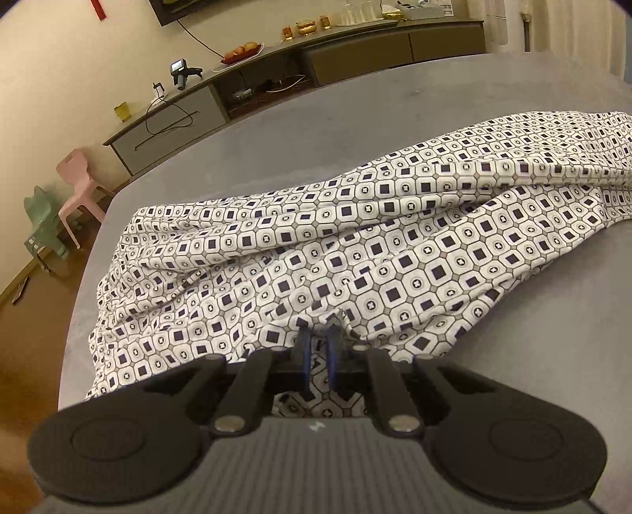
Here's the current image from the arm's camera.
Operator: Give me the depth of the fruit plate at (242,55).
Robot: I'd estimate 126 cm.
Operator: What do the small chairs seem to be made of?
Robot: They seem to be made of plastic.
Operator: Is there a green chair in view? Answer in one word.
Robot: Yes
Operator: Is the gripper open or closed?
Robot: The gripper looks nearly closed, with its two fingers close together.
Operator: What is the distance between the camera and pixel (171,142)?
Robot: It's roughly 132 cm from the lens.
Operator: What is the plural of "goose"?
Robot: The plural of "goose" is "geese".
